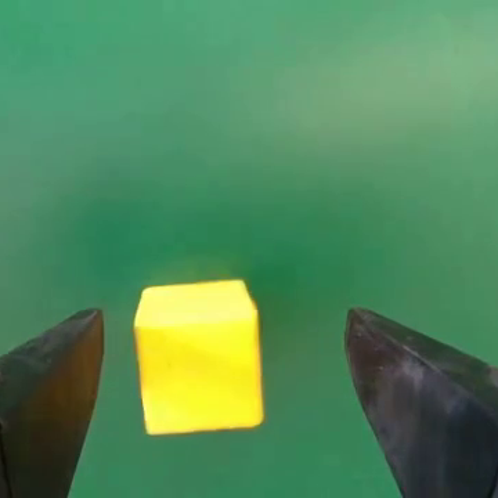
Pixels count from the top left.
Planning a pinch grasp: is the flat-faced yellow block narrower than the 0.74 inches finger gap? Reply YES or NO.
NO.
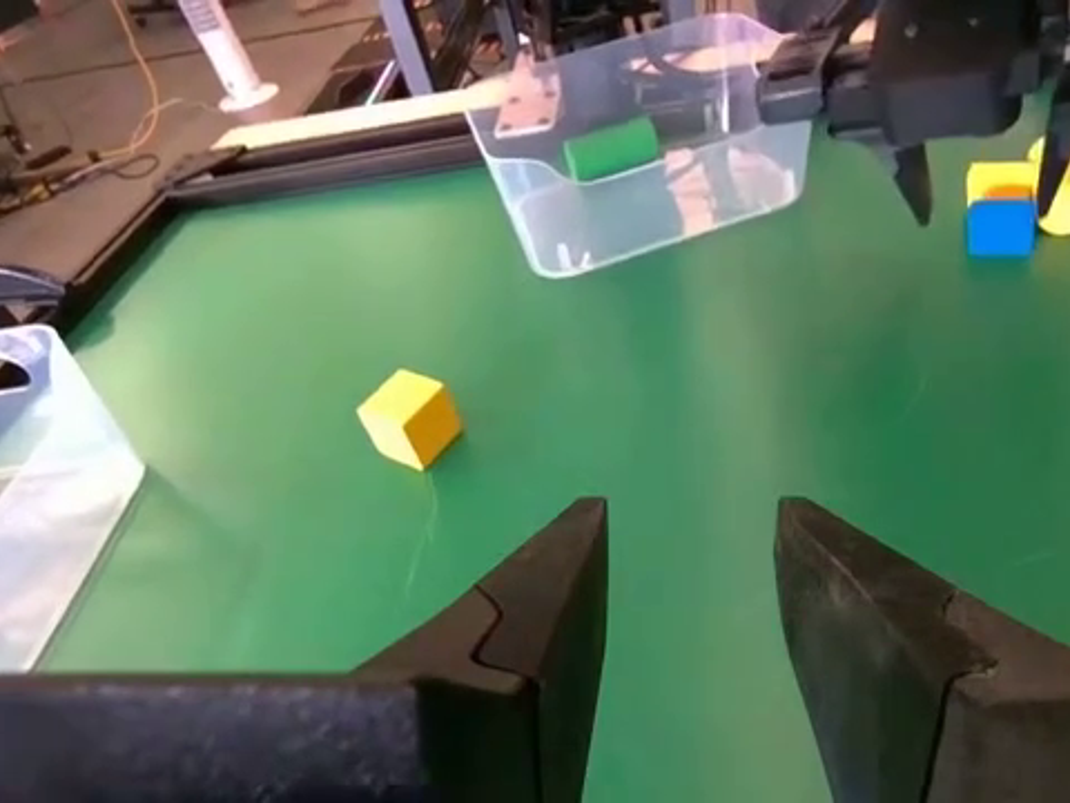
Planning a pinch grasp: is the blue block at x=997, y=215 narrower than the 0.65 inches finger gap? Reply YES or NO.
NO.
